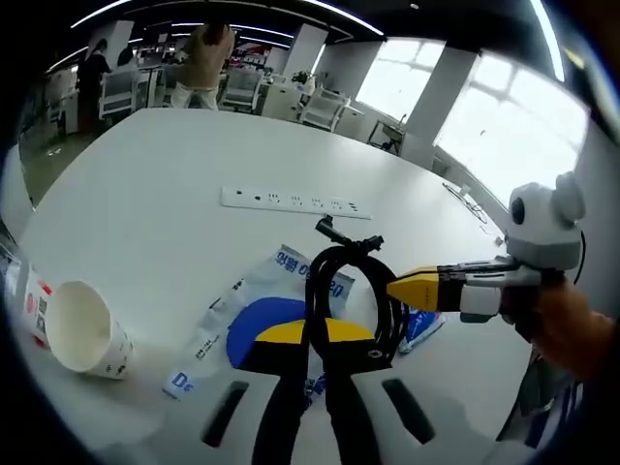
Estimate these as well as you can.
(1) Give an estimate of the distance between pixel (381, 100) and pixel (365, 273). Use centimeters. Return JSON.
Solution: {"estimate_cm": 387.2}
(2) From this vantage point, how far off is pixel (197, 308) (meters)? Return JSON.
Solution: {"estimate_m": 0.170}
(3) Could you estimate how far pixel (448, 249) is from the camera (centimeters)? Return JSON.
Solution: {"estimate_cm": 46.4}
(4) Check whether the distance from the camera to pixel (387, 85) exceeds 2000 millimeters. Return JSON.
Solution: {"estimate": true}
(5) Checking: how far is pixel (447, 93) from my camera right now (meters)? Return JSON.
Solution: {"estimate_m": 1.824}
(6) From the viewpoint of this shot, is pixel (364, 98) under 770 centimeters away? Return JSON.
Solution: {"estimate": true}
